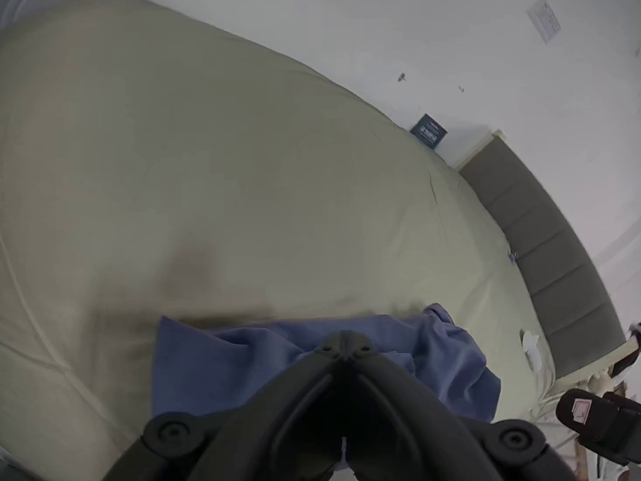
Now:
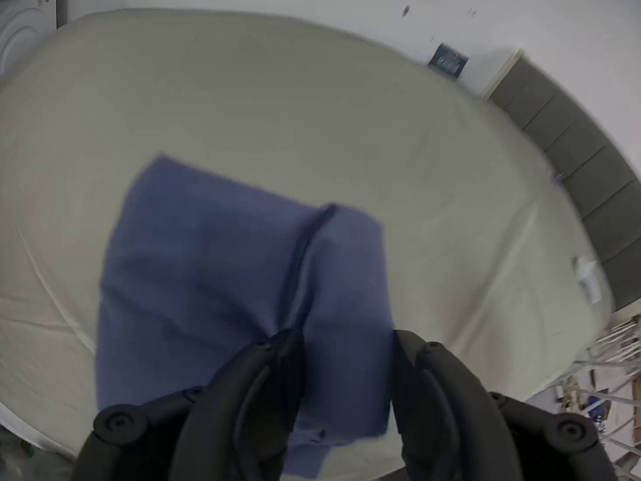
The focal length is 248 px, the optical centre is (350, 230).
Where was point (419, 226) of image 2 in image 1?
[391, 305]
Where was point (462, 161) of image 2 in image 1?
[431, 240]
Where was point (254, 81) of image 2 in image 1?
[258, 134]
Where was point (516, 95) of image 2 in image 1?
[485, 173]
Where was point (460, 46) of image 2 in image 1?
[441, 119]
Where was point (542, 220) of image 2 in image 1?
[496, 296]
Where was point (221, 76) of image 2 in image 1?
[227, 121]
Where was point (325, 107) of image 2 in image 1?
[320, 177]
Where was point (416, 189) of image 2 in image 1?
[391, 270]
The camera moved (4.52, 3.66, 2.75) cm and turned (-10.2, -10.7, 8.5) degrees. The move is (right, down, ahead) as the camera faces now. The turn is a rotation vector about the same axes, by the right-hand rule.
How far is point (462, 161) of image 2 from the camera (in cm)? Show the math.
Match in image 1: (431, 240)
Lens distortion: too large to triangulate
Depth by eye ≈ 45.4 cm
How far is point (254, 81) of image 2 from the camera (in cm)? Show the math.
Match in image 1: (258, 134)
Lens distortion: too large to triangulate
Depth by eye ≈ 33.1 cm
